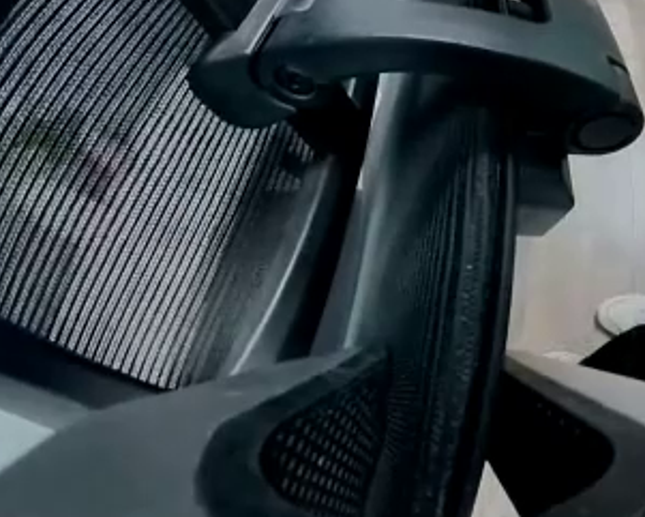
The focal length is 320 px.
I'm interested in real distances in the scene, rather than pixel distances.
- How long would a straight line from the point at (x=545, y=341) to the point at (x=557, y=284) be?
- Roughly 153 mm
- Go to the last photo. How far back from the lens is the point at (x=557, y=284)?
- Roughly 674 mm
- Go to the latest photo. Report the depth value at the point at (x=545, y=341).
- Roughly 662 mm
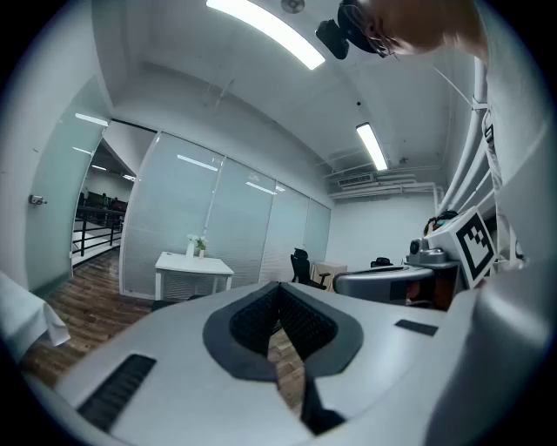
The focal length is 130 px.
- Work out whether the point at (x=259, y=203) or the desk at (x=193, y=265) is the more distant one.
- The point at (x=259, y=203)
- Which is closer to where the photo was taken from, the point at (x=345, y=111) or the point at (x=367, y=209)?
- The point at (x=345, y=111)
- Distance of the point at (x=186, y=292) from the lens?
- Roughly 1462 mm
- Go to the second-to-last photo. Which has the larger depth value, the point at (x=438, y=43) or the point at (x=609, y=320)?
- The point at (x=609, y=320)
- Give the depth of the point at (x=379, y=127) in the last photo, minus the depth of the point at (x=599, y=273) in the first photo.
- 1005 mm
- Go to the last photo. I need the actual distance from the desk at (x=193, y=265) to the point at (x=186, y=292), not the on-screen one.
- Roughly 724 mm
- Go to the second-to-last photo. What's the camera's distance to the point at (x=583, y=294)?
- Roughly 627 mm
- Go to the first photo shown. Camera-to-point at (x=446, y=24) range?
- Roughly 80 mm
